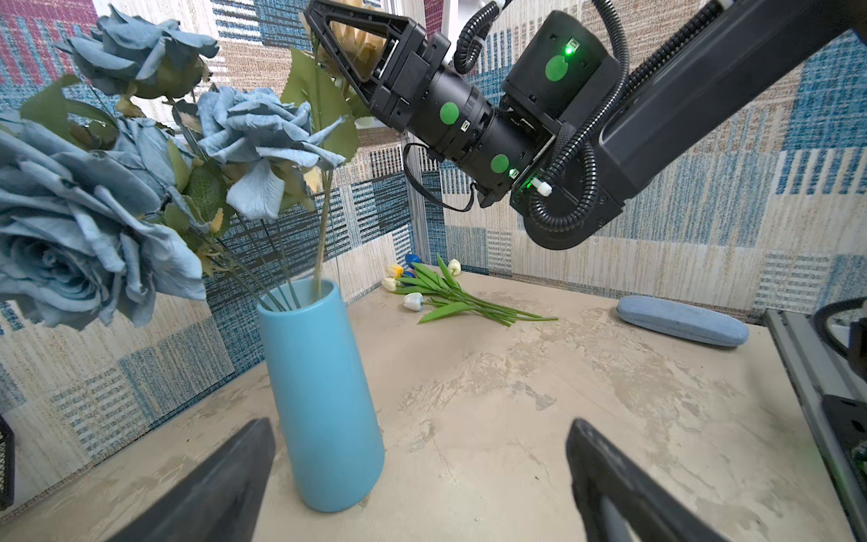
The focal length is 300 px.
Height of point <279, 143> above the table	34 centimeters.
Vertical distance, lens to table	33 centimeters.
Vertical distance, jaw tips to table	25 centimeters.
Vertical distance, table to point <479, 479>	0 centimeters.
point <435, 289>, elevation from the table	2 centimeters.
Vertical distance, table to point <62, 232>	31 centimeters.
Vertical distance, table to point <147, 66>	39 centimeters.
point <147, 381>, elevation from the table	5 centimeters.
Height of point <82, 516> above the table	0 centimeters.
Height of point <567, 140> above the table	31 centimeters.
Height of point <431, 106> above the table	35 centimeters.
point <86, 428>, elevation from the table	3 centimeters.
